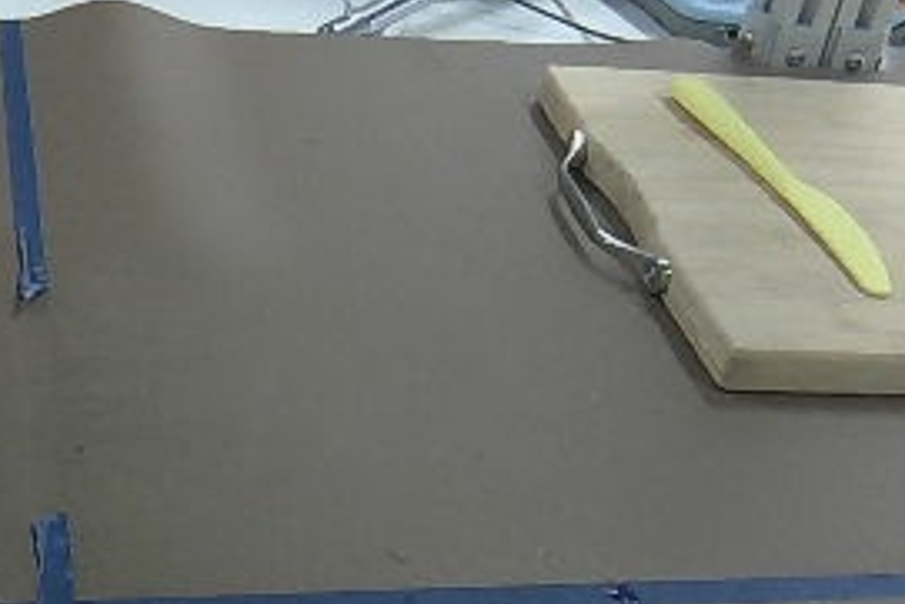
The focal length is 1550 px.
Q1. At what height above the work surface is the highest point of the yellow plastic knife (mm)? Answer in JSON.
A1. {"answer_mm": 27}

